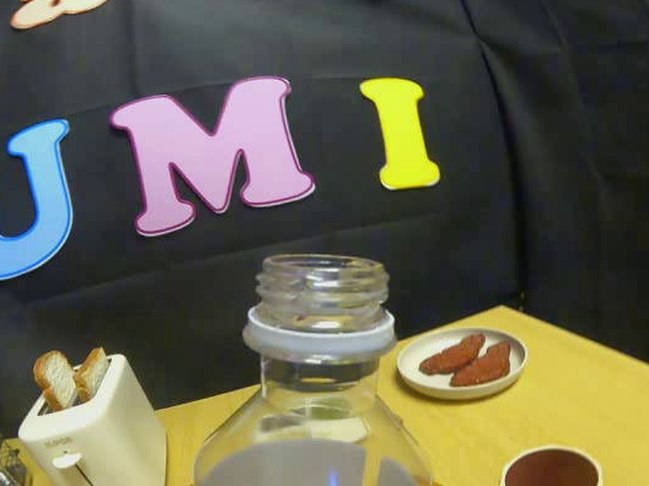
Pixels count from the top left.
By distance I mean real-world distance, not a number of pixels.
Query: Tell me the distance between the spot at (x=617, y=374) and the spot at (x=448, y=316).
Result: 50.1 cm
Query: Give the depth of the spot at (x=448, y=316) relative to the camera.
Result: 92.3 cm
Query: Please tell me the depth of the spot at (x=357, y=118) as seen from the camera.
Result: 84.2 cm
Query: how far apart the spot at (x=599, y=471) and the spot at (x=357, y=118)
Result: 82.5 cm
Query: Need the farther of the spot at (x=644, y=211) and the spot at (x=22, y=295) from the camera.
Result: the spot at (x=644, y=211)
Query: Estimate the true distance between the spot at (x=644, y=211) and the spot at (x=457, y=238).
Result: 48.7 cm
